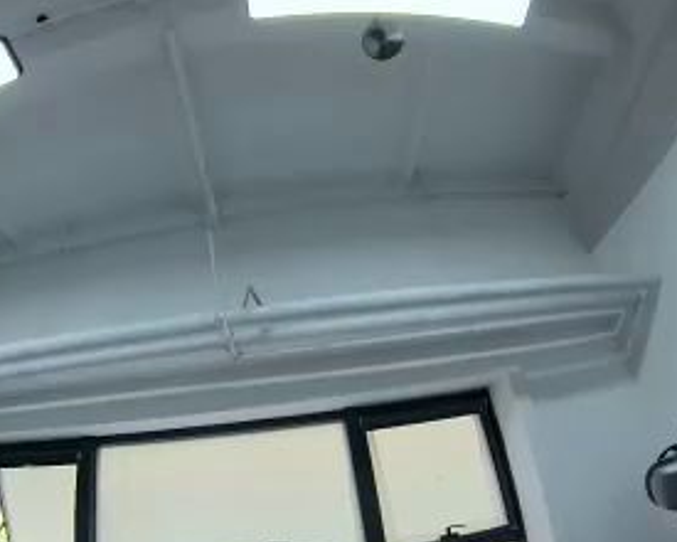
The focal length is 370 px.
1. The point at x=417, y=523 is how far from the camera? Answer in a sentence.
The point at x=417, y=523 is at a depth of 180.0 centimetres.
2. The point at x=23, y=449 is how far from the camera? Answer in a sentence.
The point at x=23, y=449 is at a depth of 170.9 centimetres.
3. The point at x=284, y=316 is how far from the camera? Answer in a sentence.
The point at x=284, y=316 is at a depth of 159.6 centimetres.
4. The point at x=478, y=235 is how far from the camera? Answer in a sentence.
The point at x=478, y=235 is at a depth of 260.1 centimetres.
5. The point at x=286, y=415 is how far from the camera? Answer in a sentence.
The point at x=286, y=415 is at a depth of 201.9 centimetres.
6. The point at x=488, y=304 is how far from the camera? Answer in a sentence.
The point at x=488, y=304 is at a depth of 183.0 centimetres.
